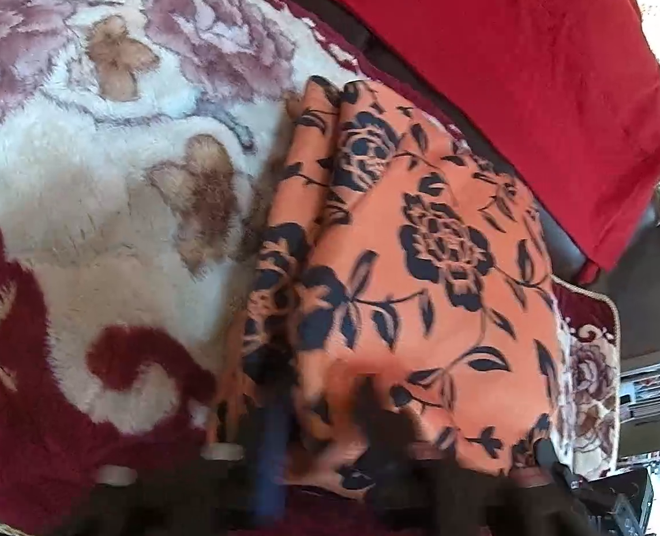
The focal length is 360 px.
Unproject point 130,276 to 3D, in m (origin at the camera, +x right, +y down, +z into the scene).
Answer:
(-0.077, 0.002, 0.122)

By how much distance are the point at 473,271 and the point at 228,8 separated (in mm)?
247

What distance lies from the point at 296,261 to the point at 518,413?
14.4 centimetres

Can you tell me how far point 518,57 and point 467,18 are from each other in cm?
9.7

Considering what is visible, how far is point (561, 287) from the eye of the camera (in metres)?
0.629

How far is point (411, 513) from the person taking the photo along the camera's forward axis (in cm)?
6.5

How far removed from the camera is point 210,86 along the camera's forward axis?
175 millimetres

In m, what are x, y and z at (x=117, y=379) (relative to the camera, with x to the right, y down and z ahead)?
(-0.077, 0.040, 0.107)

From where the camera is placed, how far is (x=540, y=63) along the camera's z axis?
391mm

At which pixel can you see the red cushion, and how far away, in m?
(464, 11), 0.345 m

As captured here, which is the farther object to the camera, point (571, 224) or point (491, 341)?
point (571, 224)

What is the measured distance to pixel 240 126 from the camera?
188 mm

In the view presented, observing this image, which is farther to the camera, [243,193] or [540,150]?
[540,150]

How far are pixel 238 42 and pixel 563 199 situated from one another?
569mm

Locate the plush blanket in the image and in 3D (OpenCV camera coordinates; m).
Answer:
(50, 220), at (-0.102, -0.019, 0.099)

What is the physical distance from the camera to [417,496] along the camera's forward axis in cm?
6.8

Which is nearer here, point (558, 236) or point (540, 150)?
point (540, 150)

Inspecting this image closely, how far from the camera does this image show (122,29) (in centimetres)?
13.3

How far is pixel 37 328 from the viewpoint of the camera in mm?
89
